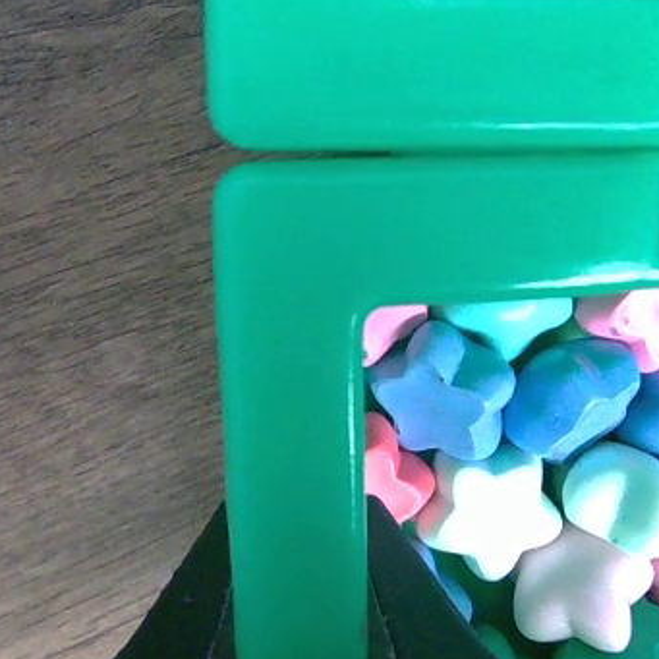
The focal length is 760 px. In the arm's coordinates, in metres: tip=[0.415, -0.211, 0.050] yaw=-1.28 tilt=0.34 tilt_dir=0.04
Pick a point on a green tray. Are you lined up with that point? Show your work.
Green tray: at (325, 240)
Spot straight below the gripper: (281, 435)
Error right in the image ~ -0.001 m
Error up in the image ~ 0.041 m
Image right, in the arm's axes = (cos(yaw), sin(yaw)) = (cos(-1.28), sin(-1.28)) = (0.287, -0.958)
Image up, in the arm's axes = (-sin(yaw), cos(yaw)) = (0.958, 0.287)
Move = error right * image right + error up * image up = -0.001 * (0.287, -0.958) + 0.041 * (0.958, 0.287) = (0.039, 0.013) m
Target = tip + move = (0.415, -0.211) + (0.039, 0.013) = (0.454, -0.198) m
Length of the move = sqrt(0.039**2 + 0.013**2) = 0.041 m
Lined up (within 0.02 m)? 0.041 >= 0.02, so no
